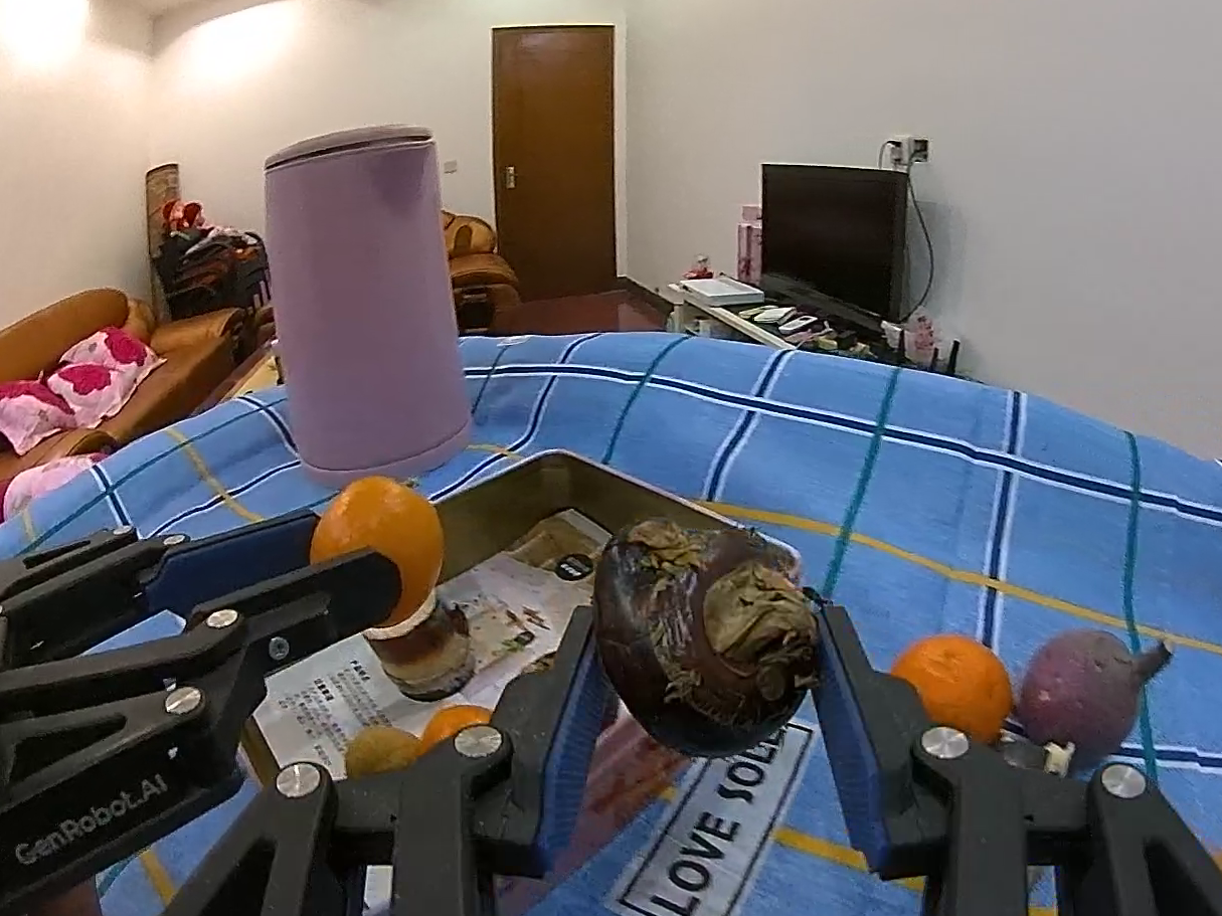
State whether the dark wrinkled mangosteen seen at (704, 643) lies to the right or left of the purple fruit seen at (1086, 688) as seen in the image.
left
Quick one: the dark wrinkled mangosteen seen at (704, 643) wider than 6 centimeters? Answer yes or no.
no
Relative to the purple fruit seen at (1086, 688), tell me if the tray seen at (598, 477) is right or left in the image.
left
